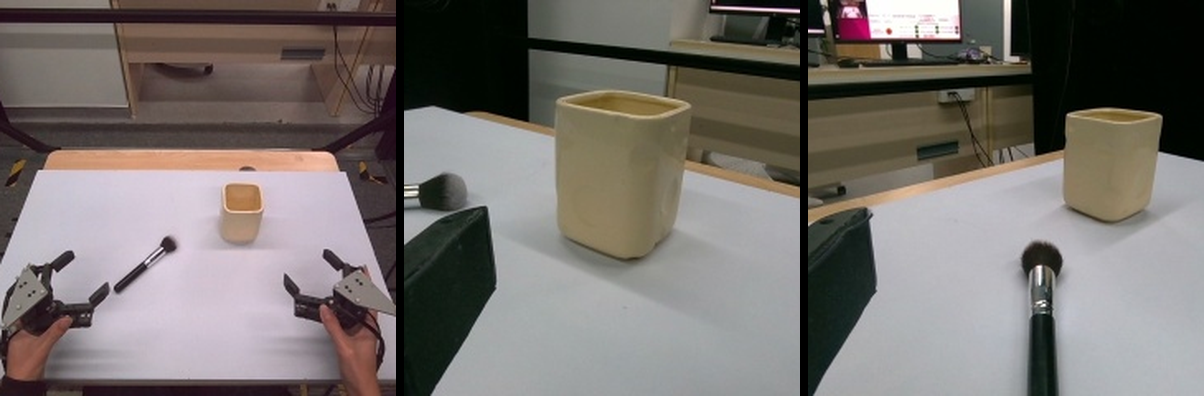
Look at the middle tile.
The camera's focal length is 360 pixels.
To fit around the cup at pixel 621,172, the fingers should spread 97 mm.
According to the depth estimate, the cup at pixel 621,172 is 232 mm from the camera.
